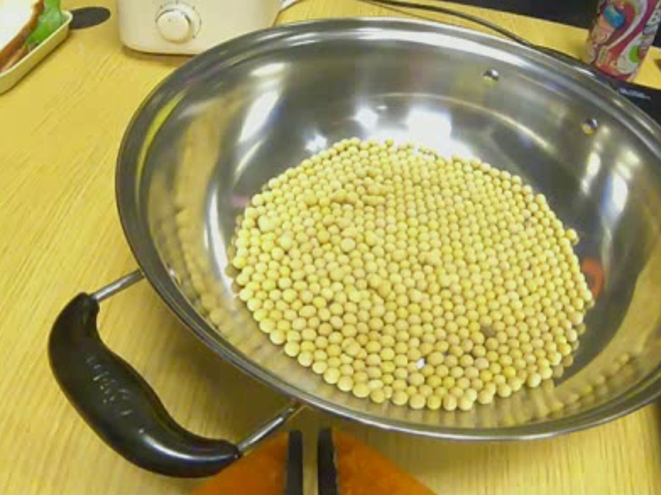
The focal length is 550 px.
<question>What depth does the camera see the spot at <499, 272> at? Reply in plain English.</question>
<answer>The depth of the spot at <499, 272> is 24.4cm.</answer>
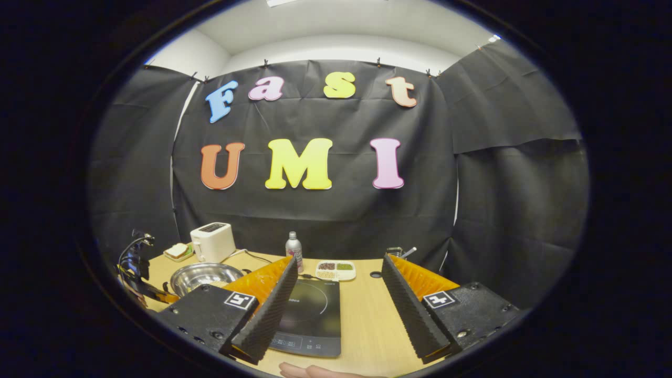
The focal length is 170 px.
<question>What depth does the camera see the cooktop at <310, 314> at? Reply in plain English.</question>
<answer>The depth of the cooktop at <310, 314> is 31.6cm.</answer>
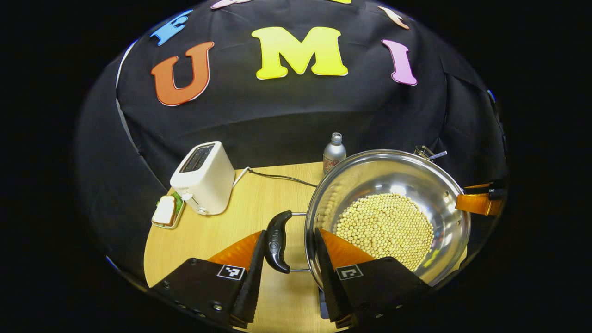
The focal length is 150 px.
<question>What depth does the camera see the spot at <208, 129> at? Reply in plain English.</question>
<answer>The depth of the spot at <208, 129> is 49.7cm.</answer>
